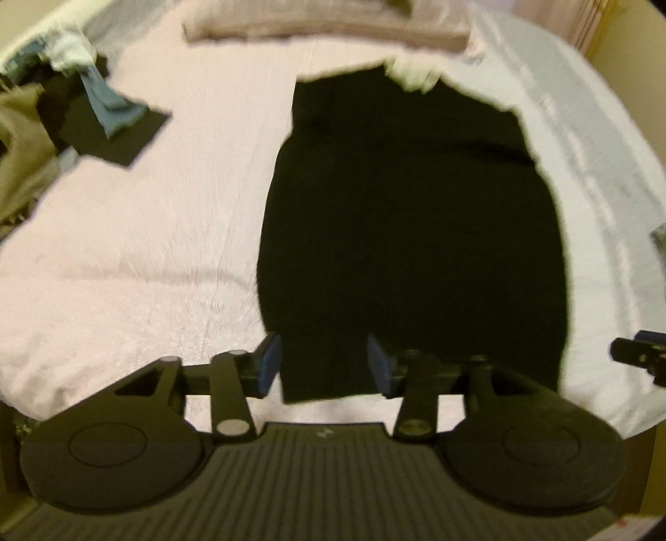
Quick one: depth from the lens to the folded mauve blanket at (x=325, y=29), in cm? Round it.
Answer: 55 cm.
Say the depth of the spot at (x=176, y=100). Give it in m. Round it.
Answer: 0.46 m.
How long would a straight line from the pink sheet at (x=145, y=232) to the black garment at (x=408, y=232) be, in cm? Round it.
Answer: 33 cm.
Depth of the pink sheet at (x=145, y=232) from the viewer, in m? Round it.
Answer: 0.35 m.
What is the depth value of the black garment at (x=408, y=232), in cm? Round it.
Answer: 36 cm.
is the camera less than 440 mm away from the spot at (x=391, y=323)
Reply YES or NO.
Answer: YES.
